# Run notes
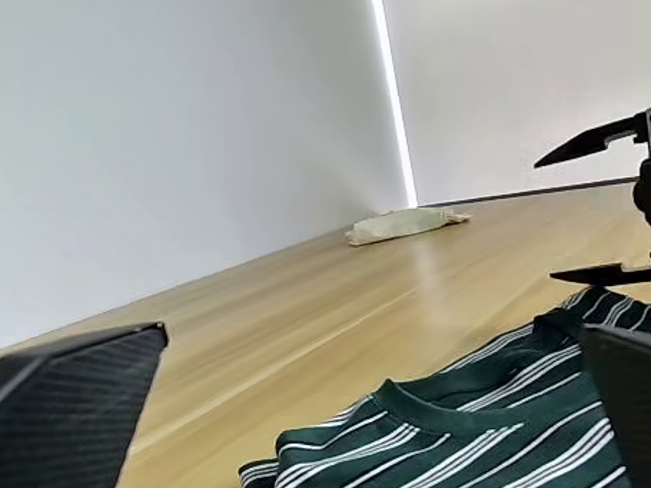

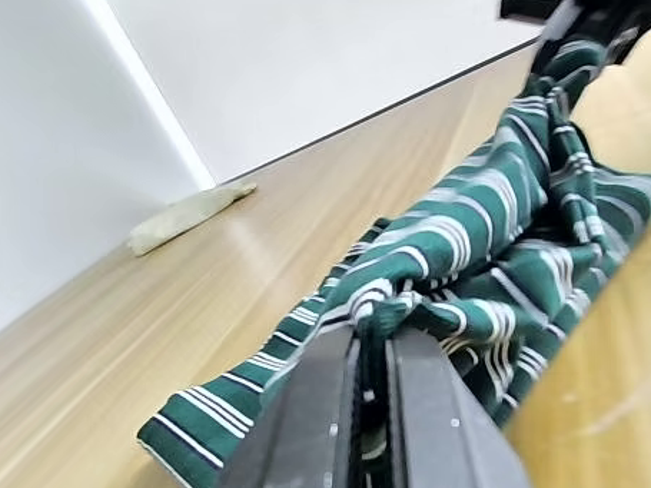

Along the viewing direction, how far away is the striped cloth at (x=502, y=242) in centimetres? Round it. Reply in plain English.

Looks like 14 cm.

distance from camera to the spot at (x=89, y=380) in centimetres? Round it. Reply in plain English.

Roughly 38 cm from the viewpoint.

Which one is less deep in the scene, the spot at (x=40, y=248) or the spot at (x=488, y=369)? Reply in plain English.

The spot at (x=488, y=369) is the nearer one.

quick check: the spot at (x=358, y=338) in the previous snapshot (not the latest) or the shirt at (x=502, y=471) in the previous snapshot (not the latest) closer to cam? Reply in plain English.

The shirt at (x=502, y=471) in the previous snapshot (not the latest) is nearer the lens.

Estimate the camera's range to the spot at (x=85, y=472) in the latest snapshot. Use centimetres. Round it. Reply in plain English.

Somewhere near 26 cm.

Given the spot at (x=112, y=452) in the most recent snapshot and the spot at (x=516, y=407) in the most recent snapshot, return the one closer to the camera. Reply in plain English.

Should be the spot at (x=516, y=407) in the most recent snapshot.

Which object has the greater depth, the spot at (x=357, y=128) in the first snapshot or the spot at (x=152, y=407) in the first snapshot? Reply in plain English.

The spot at (x=357, y=128) in the first snapshot is further away.

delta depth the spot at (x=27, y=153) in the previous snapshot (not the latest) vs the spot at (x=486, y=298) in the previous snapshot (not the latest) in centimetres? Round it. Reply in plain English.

Depth difference is 21 cm.

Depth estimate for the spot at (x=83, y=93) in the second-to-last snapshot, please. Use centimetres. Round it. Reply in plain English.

Roughly 67 cm.

